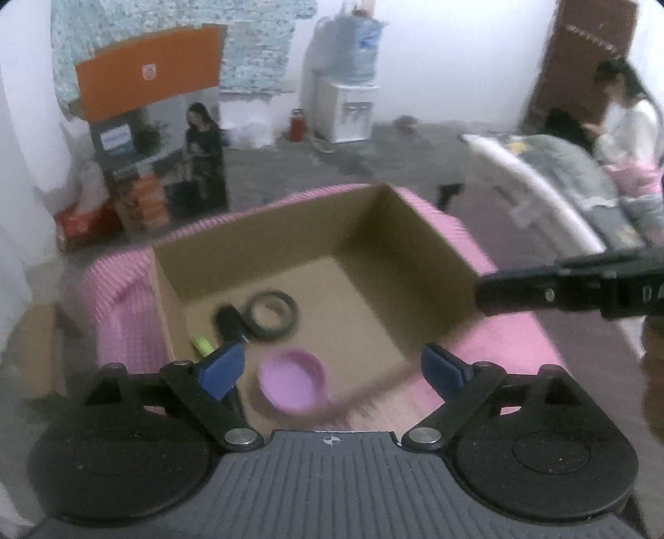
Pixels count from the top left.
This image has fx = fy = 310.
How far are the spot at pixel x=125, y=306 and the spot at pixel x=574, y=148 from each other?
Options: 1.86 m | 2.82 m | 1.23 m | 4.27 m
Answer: 1.23 m
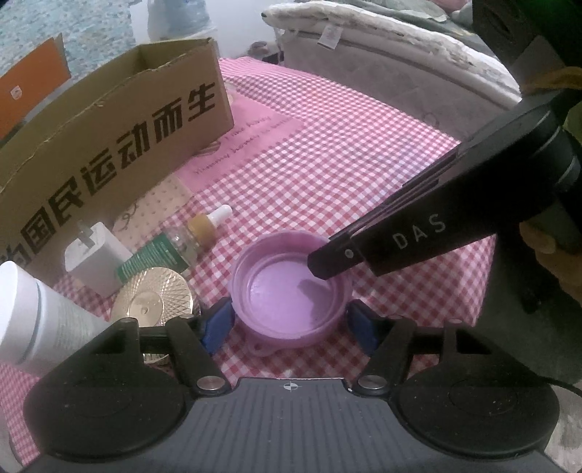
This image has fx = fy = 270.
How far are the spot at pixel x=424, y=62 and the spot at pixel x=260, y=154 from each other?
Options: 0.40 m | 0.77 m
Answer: 0.40 m
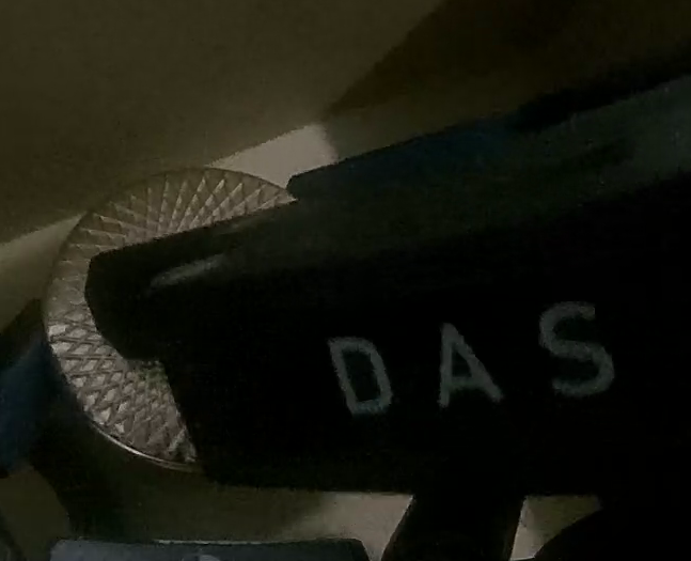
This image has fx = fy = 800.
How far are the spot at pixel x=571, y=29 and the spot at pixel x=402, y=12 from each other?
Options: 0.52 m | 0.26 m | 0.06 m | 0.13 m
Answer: 0.06 m
